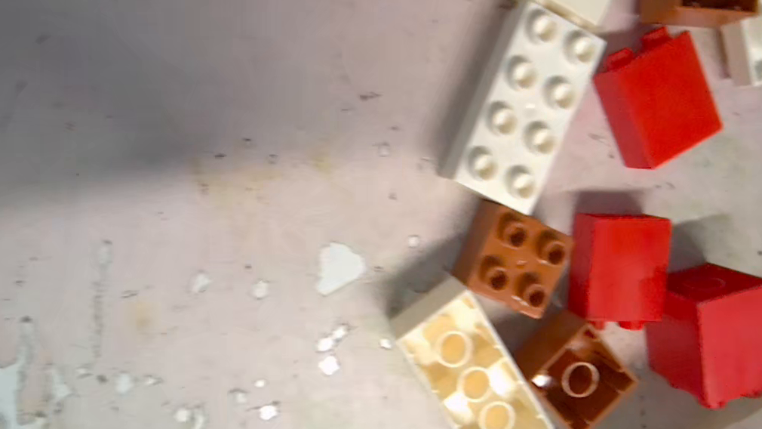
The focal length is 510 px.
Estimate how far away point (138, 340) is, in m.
0.20
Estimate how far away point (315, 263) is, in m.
0.20
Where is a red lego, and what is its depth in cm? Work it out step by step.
Pixel: (652, 88)
Opposite edges: (639, 52), (678, 155)
Apparent size = √((678 - 639)² + (155 - 52)²) = 110 px
Physical size ≈ 4.0 cm
Depth = focal length · physical size / apparent size = 510 · 4.0 / 110 = 18.5 cm
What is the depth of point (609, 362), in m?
0.20
